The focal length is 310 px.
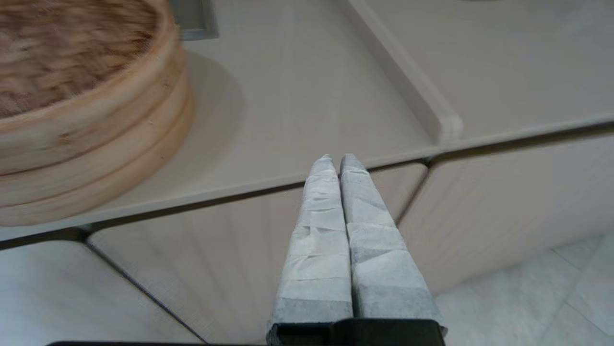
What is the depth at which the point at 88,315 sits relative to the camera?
0.456m

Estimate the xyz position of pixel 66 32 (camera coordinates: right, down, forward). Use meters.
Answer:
(-0.236, -0.137, 0.298)

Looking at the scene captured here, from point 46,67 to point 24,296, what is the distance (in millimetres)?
271

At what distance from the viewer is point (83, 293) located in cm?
39.6

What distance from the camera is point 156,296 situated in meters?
0.473

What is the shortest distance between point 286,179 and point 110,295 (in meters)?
0.306

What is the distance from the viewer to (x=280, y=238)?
1.446 ft

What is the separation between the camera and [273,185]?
13.82 inches

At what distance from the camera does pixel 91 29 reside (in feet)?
0.999

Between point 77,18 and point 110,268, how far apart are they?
0.276 meters

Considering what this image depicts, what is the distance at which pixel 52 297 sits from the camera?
37.9 centimetres

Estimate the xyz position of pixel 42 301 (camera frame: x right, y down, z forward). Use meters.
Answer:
(-0.330, 0.156, 0.379)

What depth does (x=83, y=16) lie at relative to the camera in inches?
12.29

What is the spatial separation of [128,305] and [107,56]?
0.371m

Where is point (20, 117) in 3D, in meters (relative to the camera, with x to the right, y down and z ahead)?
(-0.203, -0.040, 0.216)

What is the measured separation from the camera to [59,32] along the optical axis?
29.8 centimetres
